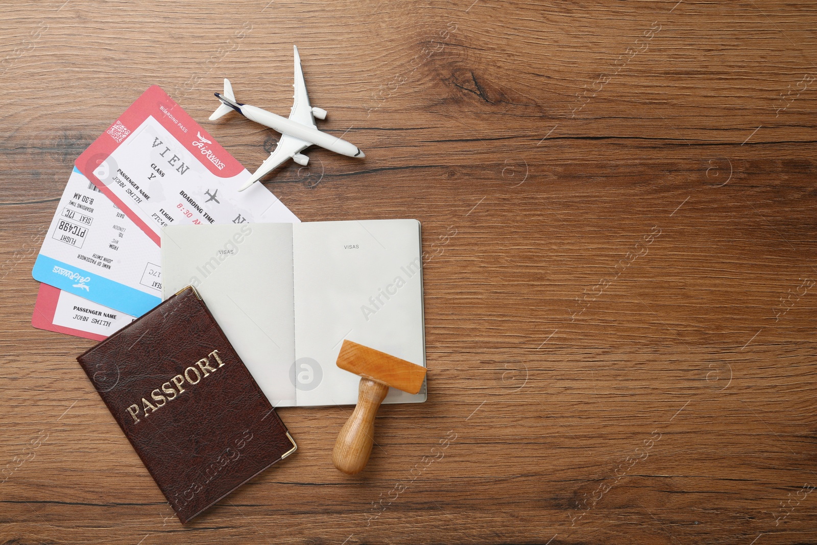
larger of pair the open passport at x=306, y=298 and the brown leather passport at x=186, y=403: open passport
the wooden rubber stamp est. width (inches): 2
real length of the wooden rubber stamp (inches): 3
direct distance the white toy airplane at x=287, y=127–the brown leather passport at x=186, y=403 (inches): 8
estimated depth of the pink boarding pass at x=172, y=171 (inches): 15
